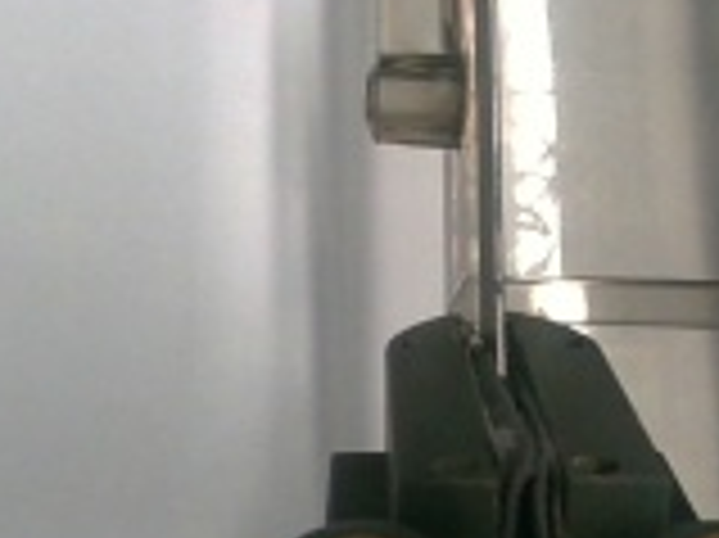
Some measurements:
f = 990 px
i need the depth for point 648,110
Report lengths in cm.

The camera is 17.8 centimetres from point 648,110.

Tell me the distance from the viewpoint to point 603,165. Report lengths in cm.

Looks like 17.5 centimetres.

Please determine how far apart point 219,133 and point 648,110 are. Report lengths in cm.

It's about 7.7 centimetres.

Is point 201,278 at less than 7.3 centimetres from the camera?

No

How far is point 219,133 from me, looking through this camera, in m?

Estimated at 0.173 metres.

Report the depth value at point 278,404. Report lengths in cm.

16.1 centimetres, roughly.

